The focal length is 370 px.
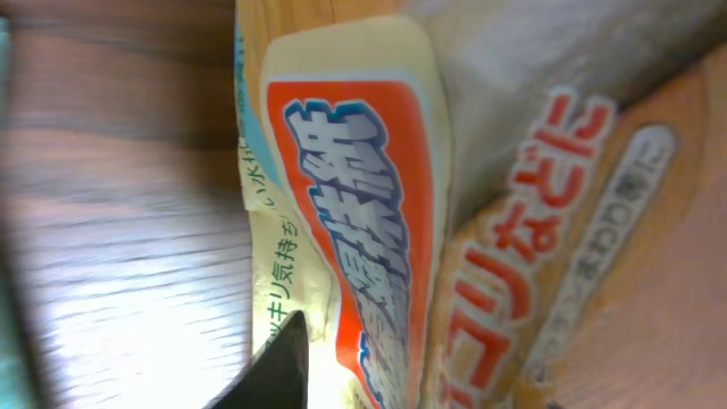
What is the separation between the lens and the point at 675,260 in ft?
0.81

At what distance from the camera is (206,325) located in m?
0.13

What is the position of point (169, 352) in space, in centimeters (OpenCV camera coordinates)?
(-6.8, 5.4, 13.1)

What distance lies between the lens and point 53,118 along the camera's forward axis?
0.10m

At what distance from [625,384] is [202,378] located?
0.944 ft

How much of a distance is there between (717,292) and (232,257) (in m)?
0.36

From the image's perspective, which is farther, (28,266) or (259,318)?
(259,318)

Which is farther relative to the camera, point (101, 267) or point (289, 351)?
point (101, 267)

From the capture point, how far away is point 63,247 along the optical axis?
11.0 centimetres

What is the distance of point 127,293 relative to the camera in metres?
0.12

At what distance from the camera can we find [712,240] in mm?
261

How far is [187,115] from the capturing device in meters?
0.12

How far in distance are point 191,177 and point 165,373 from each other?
7.2 centimetres

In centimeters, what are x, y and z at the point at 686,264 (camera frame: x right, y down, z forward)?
(22.9, 4.3, 25.6)

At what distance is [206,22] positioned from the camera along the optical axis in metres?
0.11

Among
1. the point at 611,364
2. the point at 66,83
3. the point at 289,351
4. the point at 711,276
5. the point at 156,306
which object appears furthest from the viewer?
the point at 711,276

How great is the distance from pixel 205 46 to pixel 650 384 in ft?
1.20

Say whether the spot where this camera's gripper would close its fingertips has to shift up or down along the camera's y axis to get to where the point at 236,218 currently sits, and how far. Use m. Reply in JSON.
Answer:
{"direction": "up", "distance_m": 0.029}

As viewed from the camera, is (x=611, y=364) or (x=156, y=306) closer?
(x=156, y=306)

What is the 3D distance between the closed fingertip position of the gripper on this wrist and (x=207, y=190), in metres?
0.07

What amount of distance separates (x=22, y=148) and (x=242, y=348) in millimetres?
95

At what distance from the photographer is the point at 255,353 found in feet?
0.47

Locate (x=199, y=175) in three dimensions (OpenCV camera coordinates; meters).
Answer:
(-0.053, -0.009, 0.121)

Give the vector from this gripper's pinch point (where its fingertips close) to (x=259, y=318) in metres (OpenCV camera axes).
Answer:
(-0.037, 0.008, 0.042)

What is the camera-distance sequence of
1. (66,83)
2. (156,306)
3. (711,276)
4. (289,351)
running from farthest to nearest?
(711,276) > (156,306) > (66,83) > (289,351)

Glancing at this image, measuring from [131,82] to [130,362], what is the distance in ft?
0.31

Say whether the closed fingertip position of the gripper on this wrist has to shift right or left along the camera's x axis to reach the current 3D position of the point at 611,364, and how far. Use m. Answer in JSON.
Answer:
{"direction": "right", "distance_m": 0.172}
